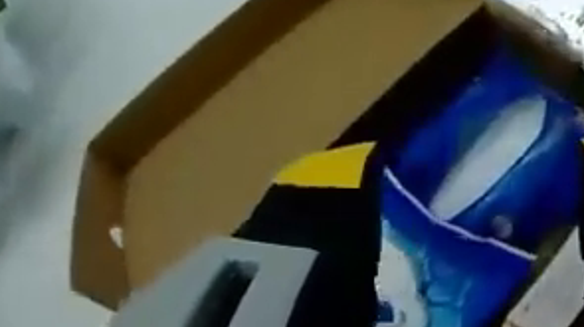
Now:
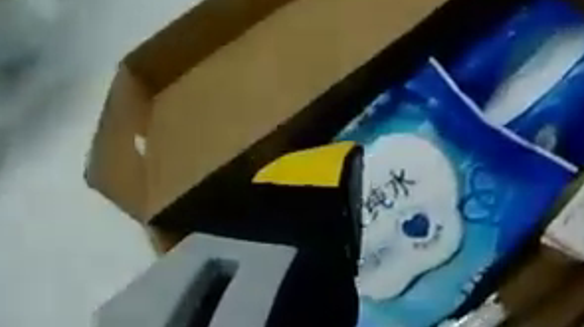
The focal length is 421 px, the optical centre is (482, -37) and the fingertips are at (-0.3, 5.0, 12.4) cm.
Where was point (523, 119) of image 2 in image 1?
[476, 209]
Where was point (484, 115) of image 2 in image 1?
[433, 214]
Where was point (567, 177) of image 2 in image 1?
[525, 265]
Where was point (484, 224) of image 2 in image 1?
[447, 308]
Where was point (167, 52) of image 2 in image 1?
[129, 134]
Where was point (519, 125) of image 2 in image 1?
[472, 216]
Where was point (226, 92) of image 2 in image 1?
[190, 172]
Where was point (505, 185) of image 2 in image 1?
[463, 274]
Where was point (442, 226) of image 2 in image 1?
[406, 313]
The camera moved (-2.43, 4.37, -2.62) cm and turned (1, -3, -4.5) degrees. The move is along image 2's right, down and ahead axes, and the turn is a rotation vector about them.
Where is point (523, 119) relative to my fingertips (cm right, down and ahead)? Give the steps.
Same point in image 1: (476, 209)
Lens distortion: too large to triangulate
Depth ≈ 20.8 cm
Right of the camera ≈ 2.1 cm
Down from the camera ≈ 8.1 cm
From the fingertips = (right, down, depth) - fingertips = (2.1, 8.1, 20.8) - (-0.3, 5.0, 12.4) = (2.4, 3.1, 8.4) cm
Between the fingers? no
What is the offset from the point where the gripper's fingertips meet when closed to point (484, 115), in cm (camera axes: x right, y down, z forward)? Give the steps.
Same point in image 1: (433, 214)
Lens distortion: too large to triangulate
Depth ≈ 19.6 cm
Right of the camera ≈ 0.1 cm
Down from the camera ≈ 7.4 cm
From the fingertips = (right, down, depth) - fingertips = (0.1, 7.4, 19.6) - (-0.3, 5.0, 12.4) = (0.4, 2.4, 7.2) cm
Between the fingers? no
